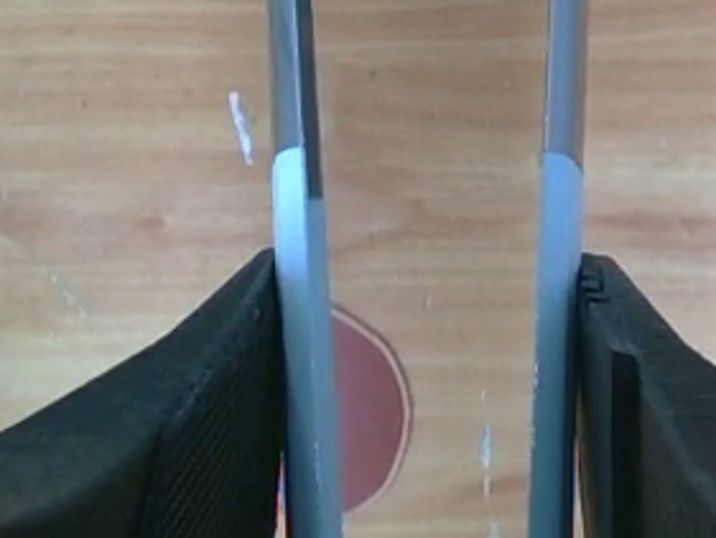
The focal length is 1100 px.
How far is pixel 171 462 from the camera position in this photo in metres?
0.090

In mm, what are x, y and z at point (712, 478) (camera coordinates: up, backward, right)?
(-14, -74, 24)

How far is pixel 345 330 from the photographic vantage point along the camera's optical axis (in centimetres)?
40.0

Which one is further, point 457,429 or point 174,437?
point 457,429

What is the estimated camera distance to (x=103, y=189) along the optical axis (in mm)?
410

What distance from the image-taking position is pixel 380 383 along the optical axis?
1.315ft

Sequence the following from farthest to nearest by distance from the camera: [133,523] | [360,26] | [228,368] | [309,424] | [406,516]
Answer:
[406,516], [360,26], [309,424], [228,368], [133,523]

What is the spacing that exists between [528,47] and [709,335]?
118mm

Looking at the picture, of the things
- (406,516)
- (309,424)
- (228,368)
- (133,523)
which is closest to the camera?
(133,523)

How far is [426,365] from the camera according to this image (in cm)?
39.7

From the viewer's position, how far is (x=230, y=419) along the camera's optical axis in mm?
106

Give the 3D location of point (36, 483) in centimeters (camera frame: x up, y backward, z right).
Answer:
(-1.4, -7.9, -2.1)

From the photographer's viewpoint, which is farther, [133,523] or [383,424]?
[383,424]

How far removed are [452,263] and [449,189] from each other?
2.6cm

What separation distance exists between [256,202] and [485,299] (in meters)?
0.089

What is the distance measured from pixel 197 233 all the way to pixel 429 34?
0.110 m

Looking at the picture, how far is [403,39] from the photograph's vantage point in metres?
0.380

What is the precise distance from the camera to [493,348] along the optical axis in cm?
39.1

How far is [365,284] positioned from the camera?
397 millimetres

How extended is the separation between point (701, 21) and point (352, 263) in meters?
0.149

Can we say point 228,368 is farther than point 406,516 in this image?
No

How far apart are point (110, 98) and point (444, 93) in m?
0.121

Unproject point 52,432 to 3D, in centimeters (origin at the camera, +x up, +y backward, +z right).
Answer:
(-1.3, -9.2, -2.4)
